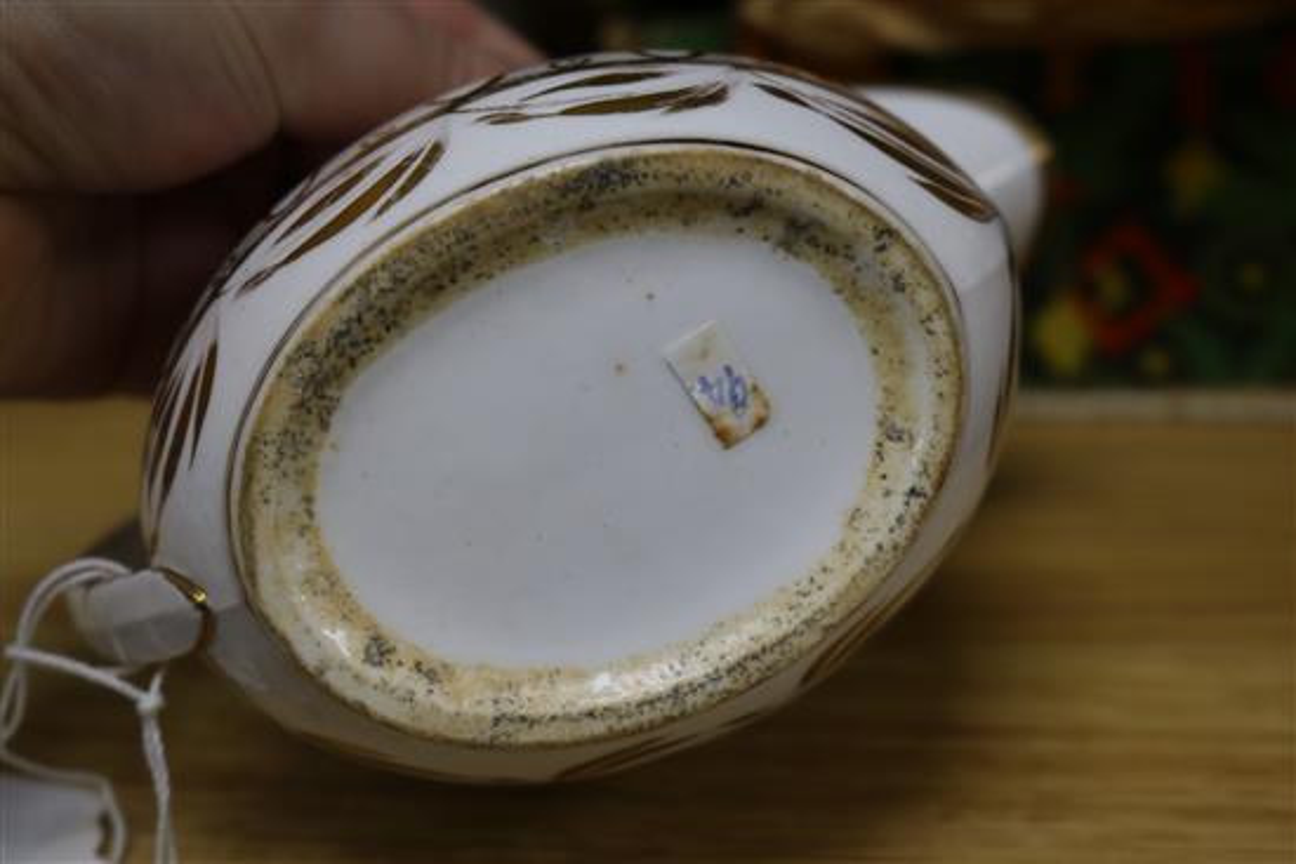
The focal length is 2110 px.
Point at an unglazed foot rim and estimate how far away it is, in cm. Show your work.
Location: (448, 278)
Edge pixels: (250, 596), (943, 286)
Apparent size = sqrt((943 - 250)**2 + (596 - 286)**2) = 759 px
Actual size ~ 11.0 cm
Distance from the camera = focal length * actual size / apparent size = 2110 * 11.0 / 759 = 30.6 cm
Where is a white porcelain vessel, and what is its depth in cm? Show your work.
Location: (585, 415)
Edge pixels: (97, 641), (1037, 196)
Apparent size = sqrt((1037 - 97)**2 + (641 - 196)**2) = 1040 px
Actual size ~ 15.2 cm
Distance from the camera = focal length * actual size / apparent size = 2110 * 15.2 / 1040 = 30.8 cm
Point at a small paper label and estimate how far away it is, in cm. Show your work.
Location: (719, 384)
Edge pixels: (689, 335), (750, 434)
Apparent size = sqrt((750 - 689)**2 + (434 - 335)**2) = 116 px
Actual size ~ 1.7 cm
Distance from the camera = focal length * actual size / apparent size = 2110 * 1.7 / 116 = 30.9 cm
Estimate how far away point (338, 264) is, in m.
0.30
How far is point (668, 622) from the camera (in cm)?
31.3
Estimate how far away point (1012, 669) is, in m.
0.38
